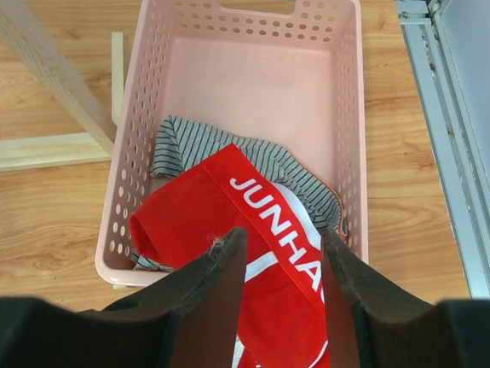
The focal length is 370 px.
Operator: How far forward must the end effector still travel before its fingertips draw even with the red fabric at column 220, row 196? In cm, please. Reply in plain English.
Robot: To be level with the red fabric at column 220, row 196, the gripper must still advance 9.5cm.
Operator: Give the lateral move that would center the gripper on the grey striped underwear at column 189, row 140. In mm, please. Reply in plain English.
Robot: Measured sideways from the fingers, the position of the grey striped underwear at column 189, row 140 is 98mm to the left.
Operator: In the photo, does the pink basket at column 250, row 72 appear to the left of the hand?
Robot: Yes
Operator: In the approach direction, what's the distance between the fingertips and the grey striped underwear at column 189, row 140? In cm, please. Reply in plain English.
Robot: The fingertips would draw even with the grey striped underwear at column 189, row 140 after a forward move of 17.8cm.
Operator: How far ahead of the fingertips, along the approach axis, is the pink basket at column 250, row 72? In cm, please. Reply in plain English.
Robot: The forward distance from the fingertips along the tool axis to the pink basket at column 250, row 72 is 29.6cm.
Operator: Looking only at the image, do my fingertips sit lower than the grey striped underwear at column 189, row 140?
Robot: Yes.
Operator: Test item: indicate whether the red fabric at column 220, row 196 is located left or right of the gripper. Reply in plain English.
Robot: In the photo, the red fabric at column 220, row 196 is found to the left of the gripper.
